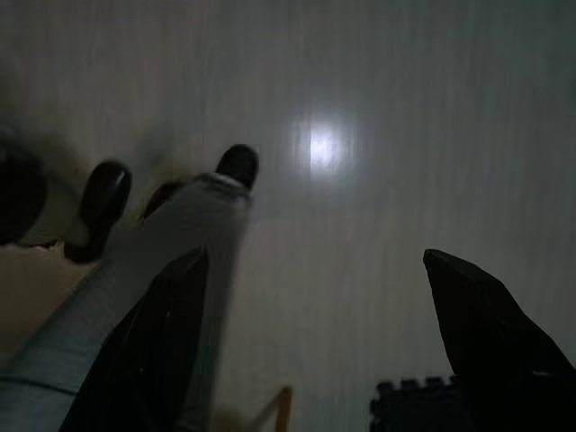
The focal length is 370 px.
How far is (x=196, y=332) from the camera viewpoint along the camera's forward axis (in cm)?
10.0

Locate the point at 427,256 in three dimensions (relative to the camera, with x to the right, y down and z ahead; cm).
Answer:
(4.4, 1.3, 11.4)

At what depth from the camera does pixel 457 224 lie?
657mm

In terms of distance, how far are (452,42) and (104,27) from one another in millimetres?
567

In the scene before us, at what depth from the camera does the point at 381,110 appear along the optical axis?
61.9 cm

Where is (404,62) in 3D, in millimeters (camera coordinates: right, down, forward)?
(197, -253, 609)

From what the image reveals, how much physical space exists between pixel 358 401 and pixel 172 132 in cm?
60.5

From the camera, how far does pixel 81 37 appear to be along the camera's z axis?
0.574 meters

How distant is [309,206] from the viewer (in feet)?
2.104

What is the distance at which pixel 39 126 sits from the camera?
0.590 meters

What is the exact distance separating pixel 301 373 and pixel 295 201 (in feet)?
1.070

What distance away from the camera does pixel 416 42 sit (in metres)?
0.605

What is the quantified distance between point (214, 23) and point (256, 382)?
2.074 ft

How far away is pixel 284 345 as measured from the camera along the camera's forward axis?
0.678m

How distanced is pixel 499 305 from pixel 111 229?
648mm

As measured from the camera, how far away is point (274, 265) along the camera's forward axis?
2.150 feet

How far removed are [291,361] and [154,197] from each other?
388mm

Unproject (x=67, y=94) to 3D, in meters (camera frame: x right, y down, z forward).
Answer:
(-0.356, -0.191, 0.586)
